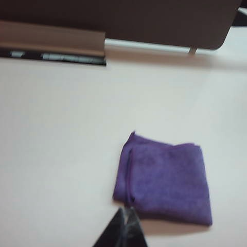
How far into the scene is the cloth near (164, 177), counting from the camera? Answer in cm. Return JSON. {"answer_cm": 40.5}
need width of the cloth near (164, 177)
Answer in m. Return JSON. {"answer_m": 0.156}
